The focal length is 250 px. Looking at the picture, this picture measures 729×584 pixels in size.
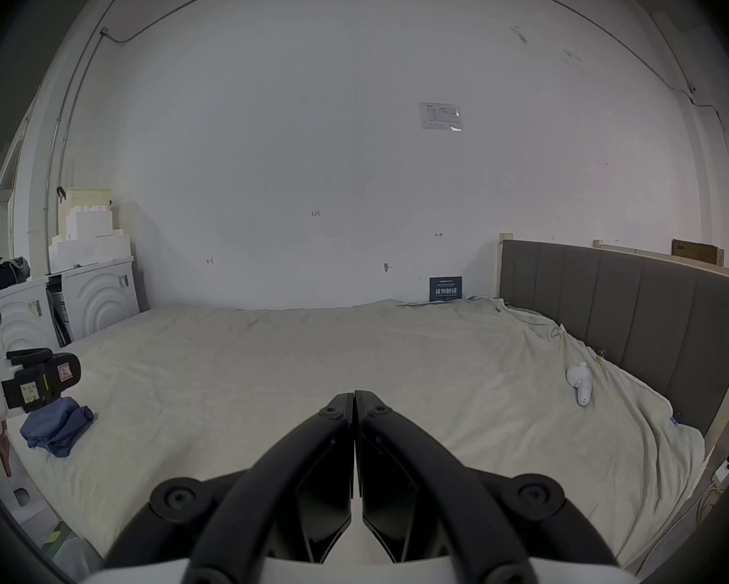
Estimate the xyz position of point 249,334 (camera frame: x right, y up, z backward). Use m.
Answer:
(-0.424, -0.158, -0.848)

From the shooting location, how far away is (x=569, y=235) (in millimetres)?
1164

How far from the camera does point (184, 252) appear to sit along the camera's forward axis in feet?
3.973

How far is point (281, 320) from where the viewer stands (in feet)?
3.313

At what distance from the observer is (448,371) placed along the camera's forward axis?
1.865 feet

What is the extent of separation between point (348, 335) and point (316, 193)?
2.379ft

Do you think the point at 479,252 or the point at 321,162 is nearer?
the point at 321,162

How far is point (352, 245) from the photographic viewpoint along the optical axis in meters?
1.200

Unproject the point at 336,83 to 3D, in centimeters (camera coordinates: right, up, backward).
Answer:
(-14.0, 108.4, -99.6)

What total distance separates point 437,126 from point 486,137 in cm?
27.3

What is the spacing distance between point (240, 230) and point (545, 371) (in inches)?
55.03

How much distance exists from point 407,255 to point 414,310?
0.962 ft

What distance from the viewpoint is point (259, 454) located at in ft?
1.118

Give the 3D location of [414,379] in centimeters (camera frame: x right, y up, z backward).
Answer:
(11.7, -20.3, -55.5)

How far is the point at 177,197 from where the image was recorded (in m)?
1.136

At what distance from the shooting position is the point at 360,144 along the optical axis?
108.5cm

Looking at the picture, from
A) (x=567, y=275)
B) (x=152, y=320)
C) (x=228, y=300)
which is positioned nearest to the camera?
(x=567, y=275)

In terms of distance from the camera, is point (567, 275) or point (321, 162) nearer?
point (567, 275)

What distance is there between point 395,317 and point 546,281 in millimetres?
595

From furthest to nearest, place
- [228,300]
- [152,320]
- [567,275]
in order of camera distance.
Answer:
[228,300] > [152,320] > [567,275]

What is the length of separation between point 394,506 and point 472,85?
162.2 centimetres

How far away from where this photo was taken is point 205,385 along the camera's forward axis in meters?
0.511
